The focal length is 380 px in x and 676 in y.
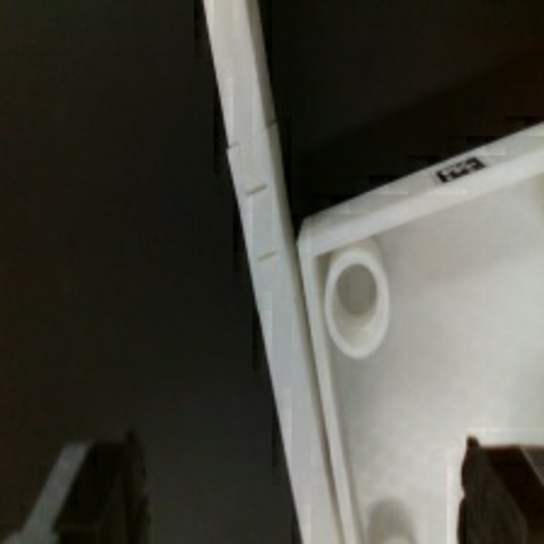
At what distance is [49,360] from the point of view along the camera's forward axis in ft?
0.87

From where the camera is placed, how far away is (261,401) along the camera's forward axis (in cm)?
24.1

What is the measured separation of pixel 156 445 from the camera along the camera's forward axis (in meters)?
0.26

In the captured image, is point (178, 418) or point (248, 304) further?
point (178, 418)

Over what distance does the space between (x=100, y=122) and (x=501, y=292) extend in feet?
0.77

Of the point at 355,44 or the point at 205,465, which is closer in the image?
the point at 355,44

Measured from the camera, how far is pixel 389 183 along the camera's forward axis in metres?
0.21

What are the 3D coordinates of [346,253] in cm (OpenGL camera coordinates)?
(3.5, 0.4, -19.2)

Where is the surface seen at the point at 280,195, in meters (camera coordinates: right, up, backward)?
(0.002, 0.021, -0.196)

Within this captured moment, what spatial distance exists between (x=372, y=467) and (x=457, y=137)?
117mm

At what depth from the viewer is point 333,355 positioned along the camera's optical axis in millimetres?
225

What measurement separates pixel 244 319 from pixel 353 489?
87mm

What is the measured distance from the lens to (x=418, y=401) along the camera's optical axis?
0.729 ft

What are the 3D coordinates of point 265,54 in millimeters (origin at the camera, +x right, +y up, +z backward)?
(-5, 65, -207)

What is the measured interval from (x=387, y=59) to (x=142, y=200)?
14.8 centimetres

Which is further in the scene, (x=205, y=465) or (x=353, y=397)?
(x=205, y=465)

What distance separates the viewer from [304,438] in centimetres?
21.0

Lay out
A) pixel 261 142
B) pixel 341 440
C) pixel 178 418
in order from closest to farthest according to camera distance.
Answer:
pixel 261 142 → pixel 341 440 → pixel 178 418

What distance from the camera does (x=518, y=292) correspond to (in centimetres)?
20.4

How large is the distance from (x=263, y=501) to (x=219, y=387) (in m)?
0.05

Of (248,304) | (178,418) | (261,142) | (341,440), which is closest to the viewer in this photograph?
(261,142)

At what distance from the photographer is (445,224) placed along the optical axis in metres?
0.20

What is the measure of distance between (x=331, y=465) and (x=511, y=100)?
0.14 metres
